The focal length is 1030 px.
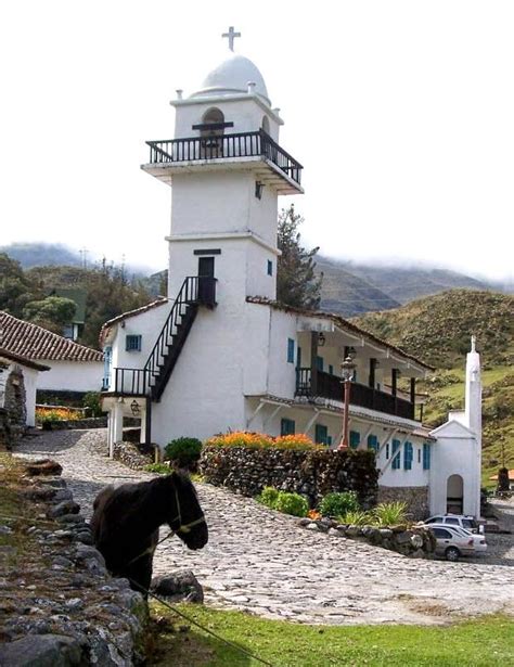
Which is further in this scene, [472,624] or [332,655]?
[472,624]

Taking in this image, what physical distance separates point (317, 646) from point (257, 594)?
3.54 metres

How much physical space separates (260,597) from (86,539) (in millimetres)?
3958

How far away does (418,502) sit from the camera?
43.1 metres

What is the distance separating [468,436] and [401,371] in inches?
164

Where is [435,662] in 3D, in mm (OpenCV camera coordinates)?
(1604, 2955, 9234)

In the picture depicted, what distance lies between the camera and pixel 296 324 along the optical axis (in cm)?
3322

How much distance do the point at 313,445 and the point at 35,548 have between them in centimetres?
1762

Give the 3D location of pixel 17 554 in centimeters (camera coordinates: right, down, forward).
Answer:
(-200, 185, 860)

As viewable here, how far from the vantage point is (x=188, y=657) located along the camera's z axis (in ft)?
27.7

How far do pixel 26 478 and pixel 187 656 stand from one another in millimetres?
3966

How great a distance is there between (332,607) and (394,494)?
27.2 m

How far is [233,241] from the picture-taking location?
3334 cm

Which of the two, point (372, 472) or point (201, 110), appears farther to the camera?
point (201, 110)

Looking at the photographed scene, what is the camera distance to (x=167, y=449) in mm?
30156

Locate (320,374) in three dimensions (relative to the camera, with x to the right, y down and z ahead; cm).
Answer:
(207, 135, 3356)

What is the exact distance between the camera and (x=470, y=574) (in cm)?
1802

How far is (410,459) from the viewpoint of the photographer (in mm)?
42469

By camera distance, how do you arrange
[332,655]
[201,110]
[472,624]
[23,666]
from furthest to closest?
[201,110] > [472,624] > [332,655] > [23,666]

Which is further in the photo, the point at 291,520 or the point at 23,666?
the point at 291,520

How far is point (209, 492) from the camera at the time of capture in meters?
25.2

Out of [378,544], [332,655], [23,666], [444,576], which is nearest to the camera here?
[23,666]

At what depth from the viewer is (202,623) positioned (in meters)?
9.85
